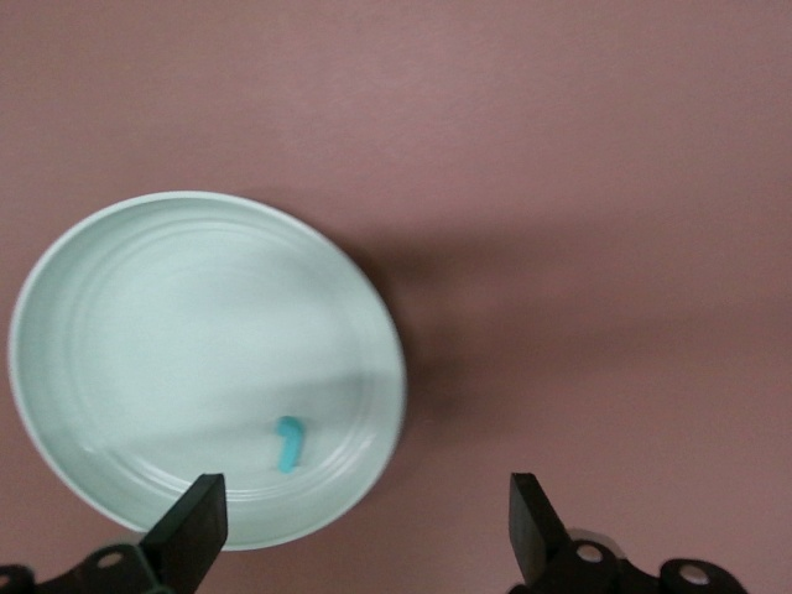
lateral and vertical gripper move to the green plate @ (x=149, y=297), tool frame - 0.12 metres left, 0.06 metres up.
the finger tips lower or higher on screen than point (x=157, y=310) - Lower.
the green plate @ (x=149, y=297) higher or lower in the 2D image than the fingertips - Higher.
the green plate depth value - 0.25 metres.
